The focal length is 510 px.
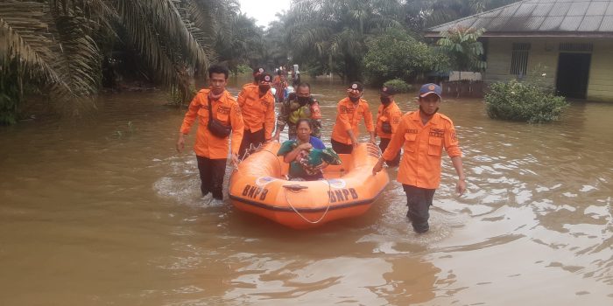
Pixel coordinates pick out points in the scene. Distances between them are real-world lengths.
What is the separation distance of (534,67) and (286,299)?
54.0 feet

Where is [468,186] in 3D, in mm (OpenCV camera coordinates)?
(2088, 433, 6520)

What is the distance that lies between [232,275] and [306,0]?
25431 mm

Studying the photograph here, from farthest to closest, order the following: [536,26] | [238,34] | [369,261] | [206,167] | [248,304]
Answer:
[238,34] → [536,26] → [206,167] → [369,261] → [248,304]

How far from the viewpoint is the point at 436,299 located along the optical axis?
11.7 ft

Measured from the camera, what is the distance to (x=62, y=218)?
4.98 meters

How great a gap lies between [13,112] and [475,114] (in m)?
11.1

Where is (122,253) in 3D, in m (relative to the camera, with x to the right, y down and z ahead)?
(-1.52, 0.83, 4.18)

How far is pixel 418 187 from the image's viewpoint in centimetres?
444

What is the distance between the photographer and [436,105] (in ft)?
14.0

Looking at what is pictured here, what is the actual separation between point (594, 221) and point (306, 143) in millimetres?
3013

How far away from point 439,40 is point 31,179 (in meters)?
15.4

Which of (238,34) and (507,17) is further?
(238,34)

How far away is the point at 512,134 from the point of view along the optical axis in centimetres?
1062

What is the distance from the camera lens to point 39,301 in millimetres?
3359

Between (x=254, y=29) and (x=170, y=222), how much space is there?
38.0 meters

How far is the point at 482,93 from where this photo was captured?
719 inches

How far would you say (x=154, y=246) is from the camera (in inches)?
173

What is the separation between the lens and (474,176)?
23.2 ft

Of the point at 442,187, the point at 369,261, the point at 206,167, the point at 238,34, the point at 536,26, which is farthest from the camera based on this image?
the point at 238,34

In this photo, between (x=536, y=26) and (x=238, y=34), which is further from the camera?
(x=238, y=34)

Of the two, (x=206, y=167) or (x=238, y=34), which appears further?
(x=238, y=34)

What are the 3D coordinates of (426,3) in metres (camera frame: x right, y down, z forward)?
(6.48, -8.03, 27.28)
